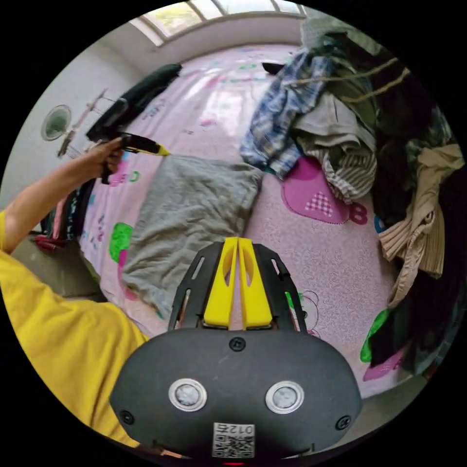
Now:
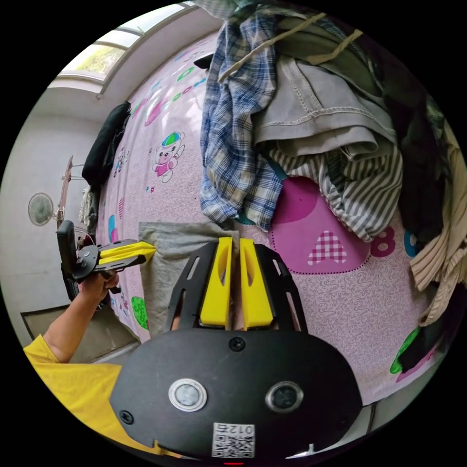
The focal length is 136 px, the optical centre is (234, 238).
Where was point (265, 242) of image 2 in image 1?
[278, 187]
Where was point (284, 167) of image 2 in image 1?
[304, 148]
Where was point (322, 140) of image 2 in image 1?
[331, 139]
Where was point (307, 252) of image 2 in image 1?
[306, 201]
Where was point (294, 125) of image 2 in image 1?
[317, 127]
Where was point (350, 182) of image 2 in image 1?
[341, 168]
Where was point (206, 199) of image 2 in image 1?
[245, 147]
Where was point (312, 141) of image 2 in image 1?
[325, 138]
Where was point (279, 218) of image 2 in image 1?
[292, 175]
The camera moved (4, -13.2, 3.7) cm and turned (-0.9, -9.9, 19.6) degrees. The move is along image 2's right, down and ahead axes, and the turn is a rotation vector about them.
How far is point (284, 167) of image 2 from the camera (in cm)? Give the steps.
Match in image 1: (304, 148)
Lens distortion: too large to triangulate
Depth by eye ~ 15.3 cm
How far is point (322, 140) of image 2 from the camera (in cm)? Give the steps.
Match in image 1: (331, 139)
Lens distortion: too large to triangulate
Depth by eye ~ 10.0 cm
